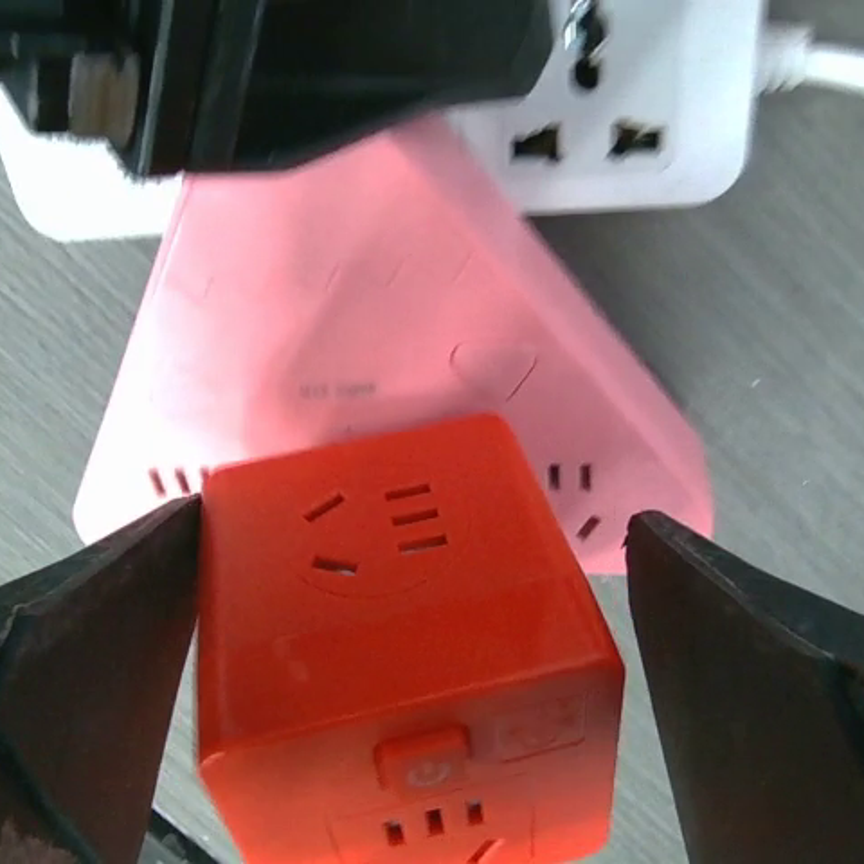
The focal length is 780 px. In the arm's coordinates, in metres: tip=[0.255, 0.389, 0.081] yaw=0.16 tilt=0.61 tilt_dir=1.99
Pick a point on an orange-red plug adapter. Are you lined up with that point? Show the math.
Orange-red plug adapter: at (413, 665)
Going straight down, the gripper lands at: (414, 522)
Error right in the picture ≈ 0.009 m
Error up in the picture ≈ -0.002 m
Picture right, in the arm's axes = (cos(yaw), sin(yaw)) = (cos(0.16), sin(0.16)) = (0.987, 0.159)
Picture up, in the arm's axes = (-sin(yaw), cos(yaw)) = (-0.159, 0.987)
Move = error right × picture right + error up × picture up = 0.009 × (0.987, 0.159) + (-0.002) × (-0.159, 0.987) = (0.009, -0.001) m
Goal = tip + move = (0.255, 0.389) + (0.009, -0.001) = (0.264, 0.388) m
Distance to move = √(0.009² + (-0.001)²) = 0.009 m
Lined up (within 0.02 m)? 0.009 < 0.02, so yes
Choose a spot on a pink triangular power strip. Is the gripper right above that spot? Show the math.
Pink triangular power strip: at (366, 306)
Going straight down, the gripper lands at: (414, 522)
Error right in the picture ≈ -0.010 m
Error up in the picture ≈ 0.040 m
Picture right, in the arm's axes = (cos(yaw), sin(yaw)) = (cos(0.16), sin(0.16)) = (0.987, 0.159)
Picture up, in the arm's axes = (-sin(yaw), cos(yaw)) = (-0.159, 0.987)
Move = error right × picture right + error up × picture up = -0.010 × (0.987, 0.159) + 0.040 × (-0.159, 0.987) = (-0.016, 0.038) m
Goal = tip + move = (0.255, 0.389) + (-0.016, 0.038) = (0.239, 0.427) m
Distance to move = √((-0.016)² + 0.038²) = 0.041 m
Lined up (within 0.02 m)? 0.041 ≥ 0.02, so no
